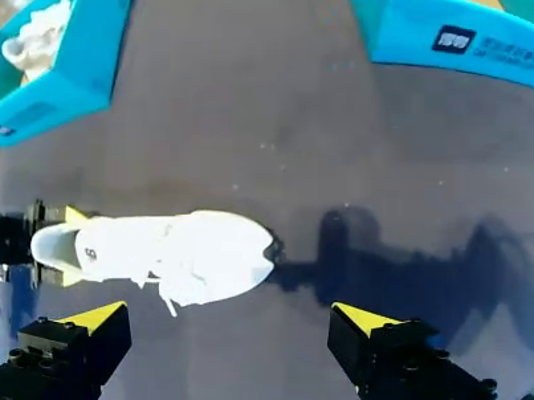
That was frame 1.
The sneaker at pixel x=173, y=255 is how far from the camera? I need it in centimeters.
I'd estimate 25.8 cm.
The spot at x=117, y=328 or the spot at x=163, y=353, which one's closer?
The spot at x=117, y=328, by the look of it.
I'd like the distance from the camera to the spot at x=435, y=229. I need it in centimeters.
Depth: 29.8 cm.
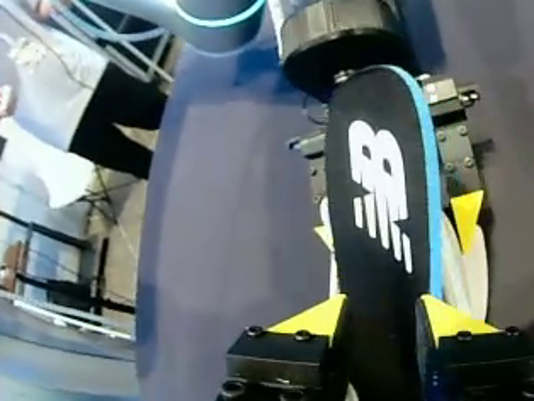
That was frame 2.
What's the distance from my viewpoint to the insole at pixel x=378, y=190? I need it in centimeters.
The camera is 13.0 cm from the insole at pixel x=378, y=190.
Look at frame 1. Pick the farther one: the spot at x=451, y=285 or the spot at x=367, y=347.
My answer is the spot at x=451, y=285.
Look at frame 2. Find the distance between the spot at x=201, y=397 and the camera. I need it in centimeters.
35.3 cm, roughly.
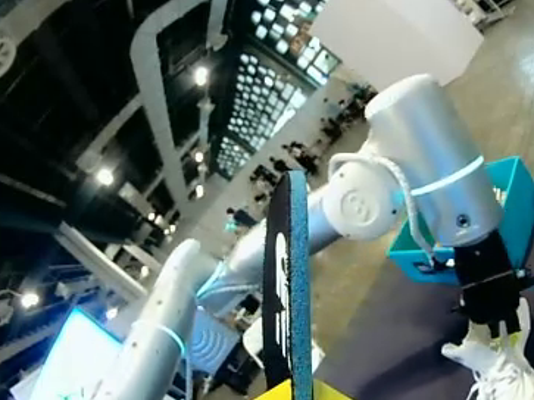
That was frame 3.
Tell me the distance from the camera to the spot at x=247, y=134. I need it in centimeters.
The camera is 806.7 cm from the spot at x=247, y=134.
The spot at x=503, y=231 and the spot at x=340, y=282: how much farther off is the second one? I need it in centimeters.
That's about 265.1 cm.
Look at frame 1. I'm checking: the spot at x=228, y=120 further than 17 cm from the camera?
Yep
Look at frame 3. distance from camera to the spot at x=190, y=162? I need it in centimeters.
The depth is 788.3 cm.
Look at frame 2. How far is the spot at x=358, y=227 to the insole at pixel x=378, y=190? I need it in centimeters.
The distance is about 1.8 cm.
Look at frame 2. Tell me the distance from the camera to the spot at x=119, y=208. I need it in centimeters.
I'd say 239.3 cm.
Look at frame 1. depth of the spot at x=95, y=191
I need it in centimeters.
37.6 cm from the camera.
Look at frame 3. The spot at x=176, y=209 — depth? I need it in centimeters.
About 770.8 cm.
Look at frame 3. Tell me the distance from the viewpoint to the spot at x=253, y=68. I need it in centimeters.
It's about 766.9 cm away.
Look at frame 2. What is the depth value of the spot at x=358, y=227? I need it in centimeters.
I'd say 14.0 cm.
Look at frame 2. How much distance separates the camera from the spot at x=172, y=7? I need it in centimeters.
Close to 32.9 cm.
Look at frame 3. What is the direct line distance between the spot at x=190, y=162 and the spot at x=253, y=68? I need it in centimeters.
Roughly 293.4 cm.
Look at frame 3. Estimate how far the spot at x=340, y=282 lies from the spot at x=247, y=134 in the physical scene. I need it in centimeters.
About 571.8 cm.
